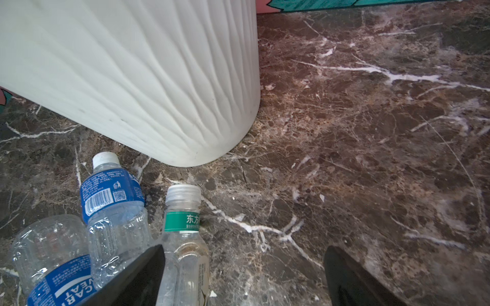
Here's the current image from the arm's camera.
**Question:** In a 1x2 grid whose cells are indexed by decreasing x, which cell contains the blue-labelled bottle located at x=114, y=214, column 1 or column 0?
1: column 0
2: column 1
**Answer:** 2

**Question:** After mirroring the image top-to-bottom, on which side of the gripper, left or right, would the blue-labelled bottle located at x=114, y=214 sit?
1: right
2: left
**Answer:** 2

**Question:** If a wipe transition reveals the image starting from the right edge, is the gripper revealed after or before the white-capped bottle located at x=184, y=209?
1: before
2: after
**Answer:** 1

